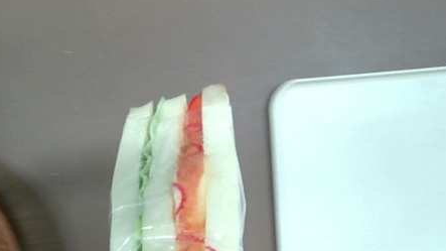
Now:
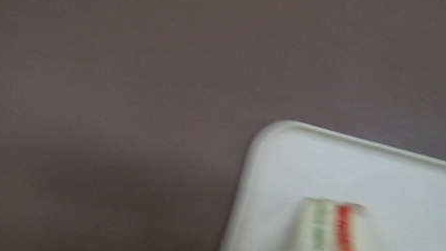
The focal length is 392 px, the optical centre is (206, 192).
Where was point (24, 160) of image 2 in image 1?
[104, 182]
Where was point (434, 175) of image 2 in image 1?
[397, 82]
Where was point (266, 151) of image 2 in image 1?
[280, 108]
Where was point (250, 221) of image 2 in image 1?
[286, 160]
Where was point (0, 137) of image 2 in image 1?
[79, 172]
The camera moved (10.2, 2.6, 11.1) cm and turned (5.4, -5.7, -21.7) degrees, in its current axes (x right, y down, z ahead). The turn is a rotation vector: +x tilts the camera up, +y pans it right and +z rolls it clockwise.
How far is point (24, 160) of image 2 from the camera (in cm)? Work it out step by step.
Same point in image 1: (104, 182)
Lens distortion: small
With the camera's turn undone = (104, 182) rotated by (-5.4, 5.7, 21.7) degrees = (148, 189)
Parallax in x = 148 - 24 = 124 px
Pixels from centre = 148 - 206 = -58 px
Depth = (focal length * move right - pixels from centre * move ahead) / parallax = (392 * 10.2 - (-58) * 11.1) / 124 = (3998.4 - (-643.8)) / 124 = 4642.2 / 124 = 37.4 cm
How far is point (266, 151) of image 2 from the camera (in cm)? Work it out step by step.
Same point in image 1: (280, 108)
Lens distortion: small
With the camera's turn undone = (280, 108) rotated by (-5.4, 5.7, 21.7) degrees = (339, 184)
Parallax in x = 339 - 266 = 73 px
Pixels from centre = 339 - 206 = 133 px
Depth = (focal length * move right - pixels from centre * move ahead) / parallax = (392 * 10.2 - 133 * 11.1) / 73 = (3998.4 - 1476.3) / 73 = 2522.1 / 73 = 34.5 cm
